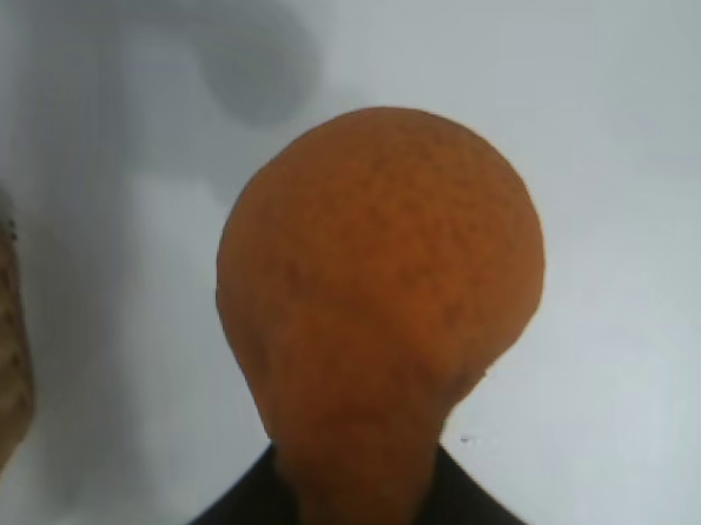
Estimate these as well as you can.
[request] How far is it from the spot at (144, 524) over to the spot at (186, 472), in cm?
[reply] About 4.0 centimeters
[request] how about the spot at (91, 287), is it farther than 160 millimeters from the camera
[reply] Yes
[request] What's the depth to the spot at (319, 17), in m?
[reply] About 0.339 meters
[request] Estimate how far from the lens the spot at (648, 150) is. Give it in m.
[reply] About 0.316 meters
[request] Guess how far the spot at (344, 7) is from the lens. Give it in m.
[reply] About 0.337 meters
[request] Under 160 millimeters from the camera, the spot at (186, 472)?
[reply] No
